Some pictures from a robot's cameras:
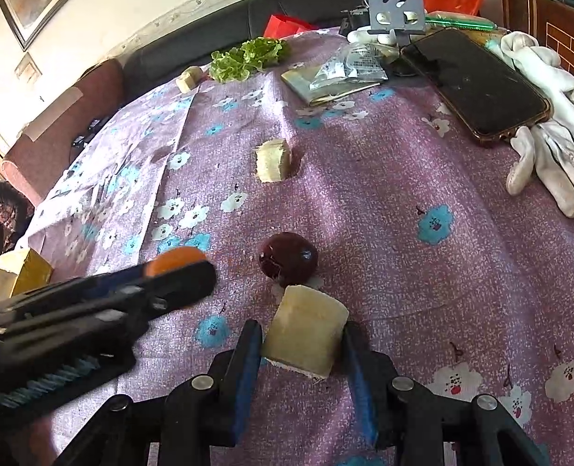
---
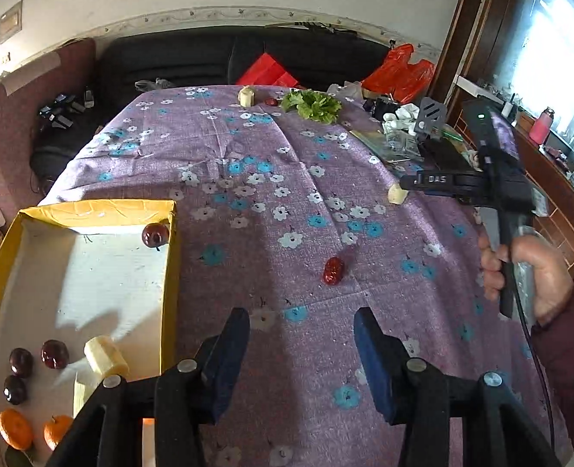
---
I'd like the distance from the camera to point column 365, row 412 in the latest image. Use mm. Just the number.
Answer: 173
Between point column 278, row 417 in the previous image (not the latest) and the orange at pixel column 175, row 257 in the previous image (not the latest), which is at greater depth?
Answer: orange at pixel column 175, row 257 in the previous image (not the latest)
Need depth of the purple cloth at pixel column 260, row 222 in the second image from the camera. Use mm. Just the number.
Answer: 298
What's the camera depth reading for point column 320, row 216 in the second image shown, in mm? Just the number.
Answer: 314
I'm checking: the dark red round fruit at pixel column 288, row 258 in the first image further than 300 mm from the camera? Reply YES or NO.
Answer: NO
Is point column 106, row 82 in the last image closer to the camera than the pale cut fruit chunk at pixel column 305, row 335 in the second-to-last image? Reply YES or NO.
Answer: NO
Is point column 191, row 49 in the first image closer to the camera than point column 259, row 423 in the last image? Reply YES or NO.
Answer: NO
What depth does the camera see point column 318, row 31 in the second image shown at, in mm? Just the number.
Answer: 1164
